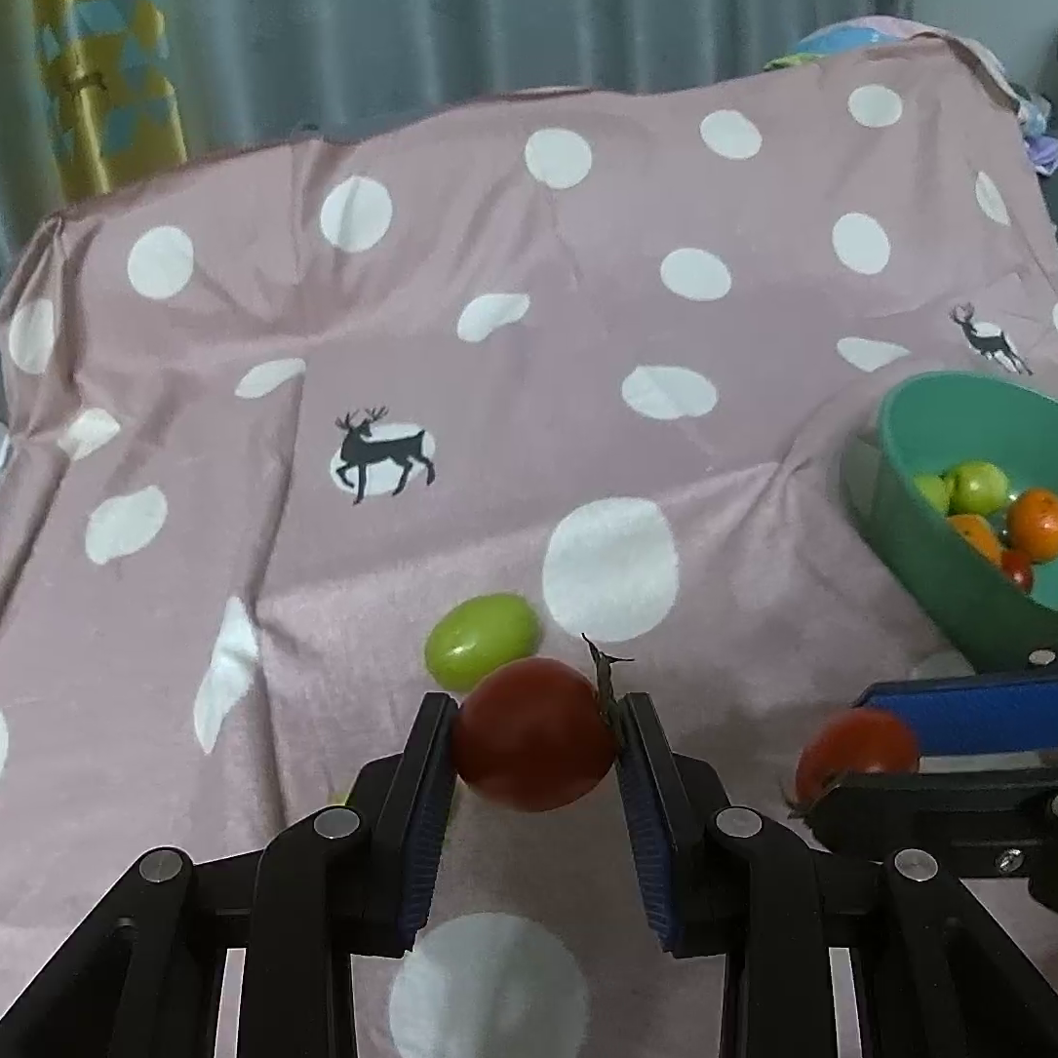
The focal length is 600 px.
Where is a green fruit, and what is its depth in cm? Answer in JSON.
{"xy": [482, 634], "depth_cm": 23.4}
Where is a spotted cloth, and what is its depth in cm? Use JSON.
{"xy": [595, 343], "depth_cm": 44.7}
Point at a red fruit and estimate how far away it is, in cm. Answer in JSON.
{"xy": [530, 739], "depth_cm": 9.9}
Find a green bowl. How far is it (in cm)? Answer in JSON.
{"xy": [1034, 453], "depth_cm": 27.8}
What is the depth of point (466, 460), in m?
0.356
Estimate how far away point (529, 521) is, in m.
0.278
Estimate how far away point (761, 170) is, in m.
0.508
